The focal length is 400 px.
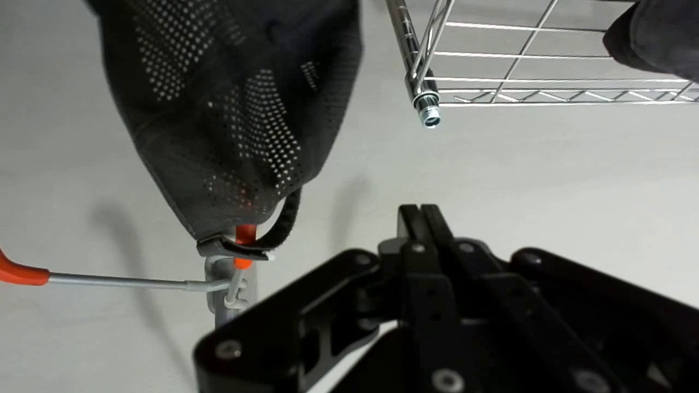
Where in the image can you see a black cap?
[230, 109]

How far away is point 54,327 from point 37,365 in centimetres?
5.5

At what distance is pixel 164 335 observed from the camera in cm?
60.7

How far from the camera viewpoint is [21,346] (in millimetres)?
599

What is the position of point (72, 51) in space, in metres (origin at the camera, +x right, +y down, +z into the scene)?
(-0.630, -0.331, 0.903)

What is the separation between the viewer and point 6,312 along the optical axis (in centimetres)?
62.6

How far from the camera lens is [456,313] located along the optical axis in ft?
0.297

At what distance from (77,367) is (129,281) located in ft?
1.036

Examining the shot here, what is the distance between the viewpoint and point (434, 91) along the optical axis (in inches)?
15.45

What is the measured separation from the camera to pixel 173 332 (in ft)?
2.001

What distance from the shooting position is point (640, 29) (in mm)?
289

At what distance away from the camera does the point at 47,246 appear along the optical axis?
2.233 ft

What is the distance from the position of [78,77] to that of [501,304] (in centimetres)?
103.3

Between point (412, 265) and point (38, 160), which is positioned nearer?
point (412, 265)

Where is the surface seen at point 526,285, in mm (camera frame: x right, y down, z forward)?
(44, 22, 100)

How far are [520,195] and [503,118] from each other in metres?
0.176

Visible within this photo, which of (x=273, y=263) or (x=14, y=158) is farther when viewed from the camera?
(x=14, y=158)

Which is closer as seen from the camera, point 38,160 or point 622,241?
point 622,241
